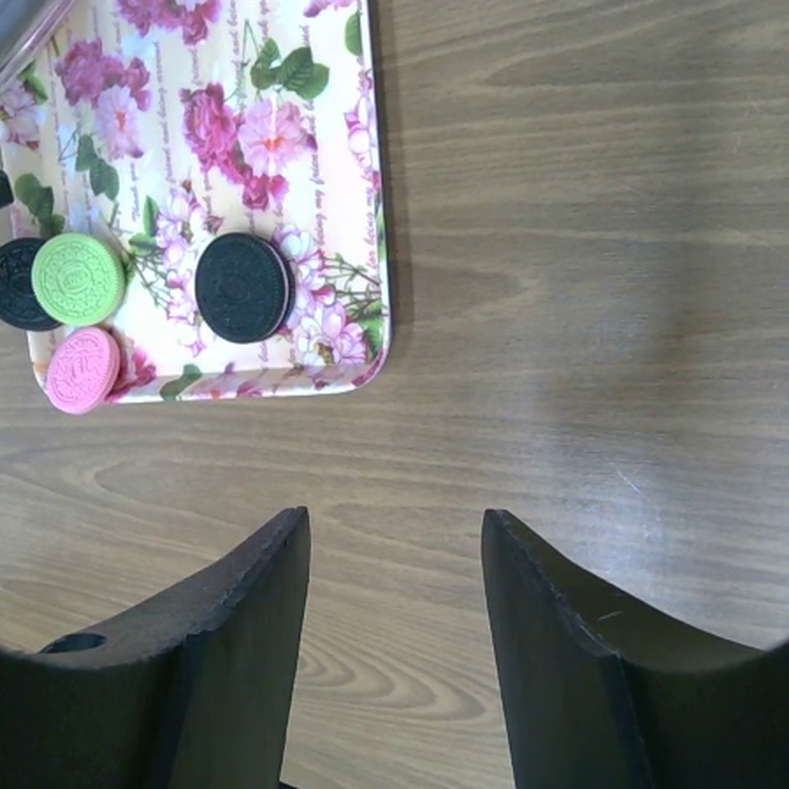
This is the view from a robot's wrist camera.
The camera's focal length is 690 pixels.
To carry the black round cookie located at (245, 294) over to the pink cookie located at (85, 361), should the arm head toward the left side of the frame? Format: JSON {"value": "yes"}
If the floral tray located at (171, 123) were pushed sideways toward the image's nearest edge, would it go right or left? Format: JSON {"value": "left"}
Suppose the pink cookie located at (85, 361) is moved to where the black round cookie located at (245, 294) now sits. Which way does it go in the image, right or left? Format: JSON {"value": "right"}
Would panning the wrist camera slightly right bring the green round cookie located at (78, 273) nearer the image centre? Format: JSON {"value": "no"}
